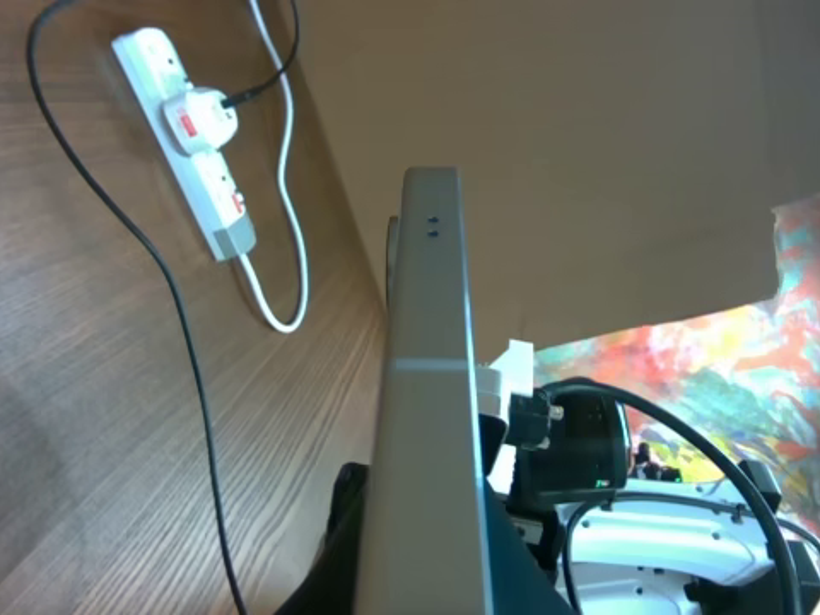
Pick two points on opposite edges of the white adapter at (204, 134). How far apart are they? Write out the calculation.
Physical size: about 6.9 cm
Endpoints: (164, 154), (236, 119)
Size in pixels = sqrt((236 - 164)^2 + (154 - 119)^2) = 80 px
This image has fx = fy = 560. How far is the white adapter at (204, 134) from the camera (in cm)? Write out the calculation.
Distance from the camera = focal length * physical size / size in pixels = 560 * 6.9 / 80 = 48.3 cm
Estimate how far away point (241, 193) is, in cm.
59.6
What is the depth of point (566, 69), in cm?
79.2
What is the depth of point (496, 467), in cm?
22.1
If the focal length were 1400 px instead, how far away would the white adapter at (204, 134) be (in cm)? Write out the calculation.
Distance from the camera = focal length * physical size / size in pixels = 1400 * 6.9 / 80 = 120.8 cm
